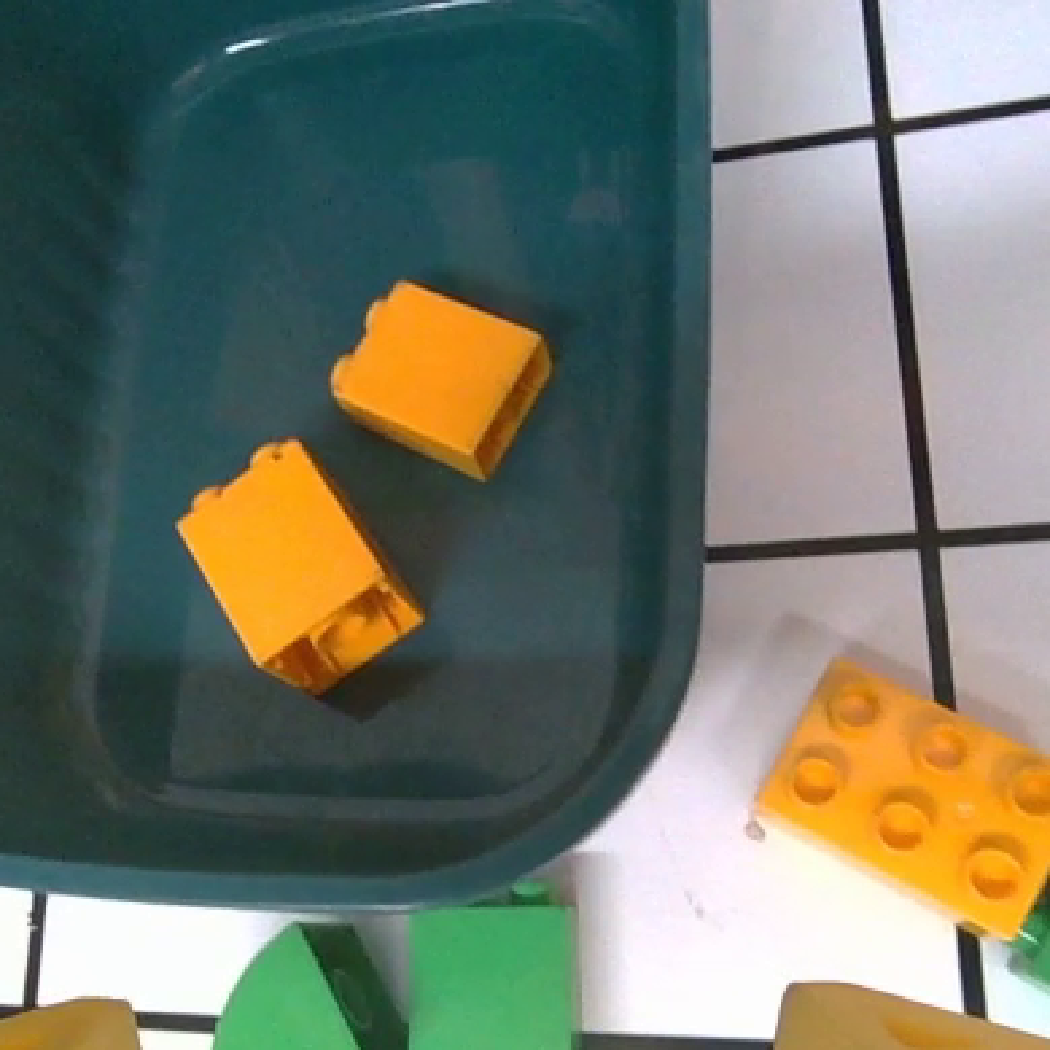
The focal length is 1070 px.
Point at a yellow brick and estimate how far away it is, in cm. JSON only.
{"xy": [889, 779], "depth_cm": 18.9}
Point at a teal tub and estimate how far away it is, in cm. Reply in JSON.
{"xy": [170, 195], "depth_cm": 28.6}
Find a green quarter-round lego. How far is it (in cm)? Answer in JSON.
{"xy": [308, 1029], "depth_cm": 19.5}
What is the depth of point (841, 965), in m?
0.20
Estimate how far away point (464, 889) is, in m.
0.16
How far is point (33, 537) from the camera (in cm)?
25.1
